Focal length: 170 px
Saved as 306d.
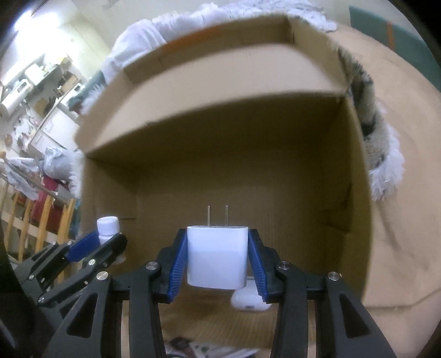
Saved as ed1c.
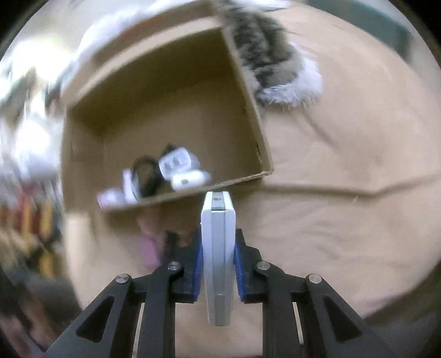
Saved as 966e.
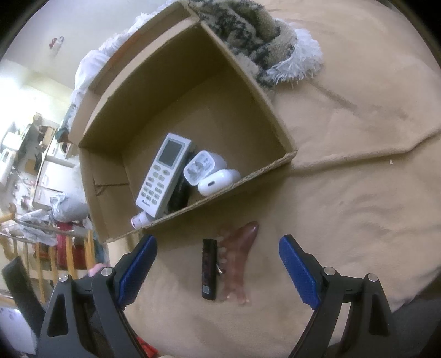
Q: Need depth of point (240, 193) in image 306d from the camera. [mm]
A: 201 millimetres
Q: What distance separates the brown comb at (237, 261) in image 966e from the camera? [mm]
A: 187 millimetres
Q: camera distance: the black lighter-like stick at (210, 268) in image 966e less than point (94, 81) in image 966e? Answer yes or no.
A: yes
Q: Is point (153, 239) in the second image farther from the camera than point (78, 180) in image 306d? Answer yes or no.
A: no
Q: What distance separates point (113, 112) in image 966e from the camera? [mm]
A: 202 millimetres
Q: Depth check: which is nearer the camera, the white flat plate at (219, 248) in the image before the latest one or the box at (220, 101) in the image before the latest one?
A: the white flat plate
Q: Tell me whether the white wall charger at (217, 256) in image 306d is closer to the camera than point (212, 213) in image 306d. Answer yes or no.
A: yes
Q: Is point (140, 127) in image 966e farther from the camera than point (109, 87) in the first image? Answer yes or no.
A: yes
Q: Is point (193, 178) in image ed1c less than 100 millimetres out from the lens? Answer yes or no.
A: no
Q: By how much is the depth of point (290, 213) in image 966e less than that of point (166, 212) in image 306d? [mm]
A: 62 millimetres
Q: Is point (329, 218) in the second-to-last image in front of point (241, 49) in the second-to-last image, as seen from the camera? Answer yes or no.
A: yes
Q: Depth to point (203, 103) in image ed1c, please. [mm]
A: 235 millimetres
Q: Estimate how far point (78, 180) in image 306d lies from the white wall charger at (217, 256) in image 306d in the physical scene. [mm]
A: 439 millimetres
